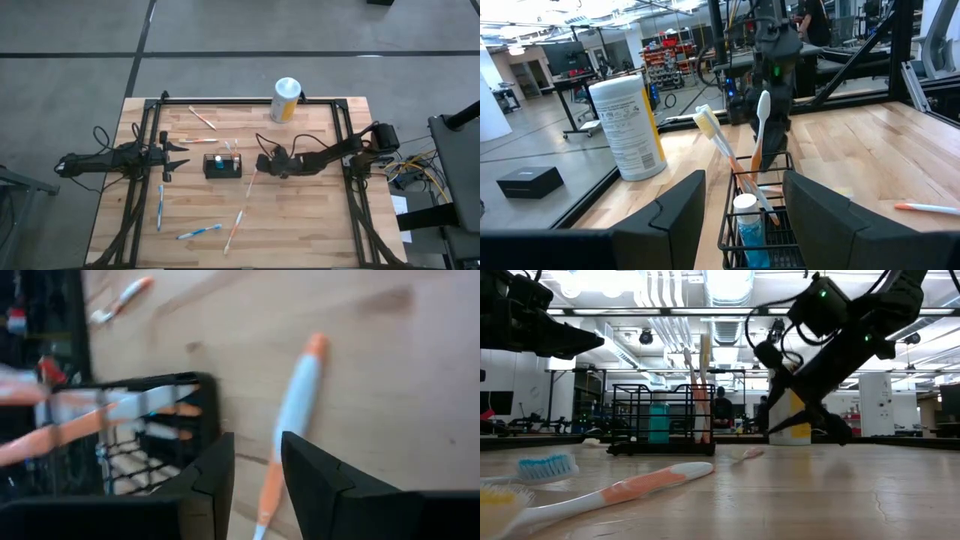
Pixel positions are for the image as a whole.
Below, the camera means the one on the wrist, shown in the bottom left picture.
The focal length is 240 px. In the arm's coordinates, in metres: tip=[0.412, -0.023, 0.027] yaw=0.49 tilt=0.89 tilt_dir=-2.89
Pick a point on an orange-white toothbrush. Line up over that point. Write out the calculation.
Orange-white toothbrush: at (292, 423)
Going straight down, the gripper lands at: (306, 430)
Gap right in the image: about -0.008 m
Gap up in the image: about 0.003 m
Image right, in the arm's axes = (cos(yaw), sin(yaw)) = (cos(0.49), sin(0.49)) = (0.882, 0.471)
Image up, in the arm's axes = (-sin(yaw), cos(yaw)) = (-0.471, 0.882)
Move = gap right * image right + gap up * image up = -0.008 * (0.882, 0.471) + 0.003 * (-0.471, 0.882) = (-0.008, -0.001) m
Goal = tip + move = (0.412, -0.023) + (-0.008, -0.001) = (0.404, -0.024) m
Length of the move = sqrt((-0.008)^2 + (-0.001)^2) = 0.008 m
Lined up before moving (within 0.02 m)? 0.008 < 0.02, so yes
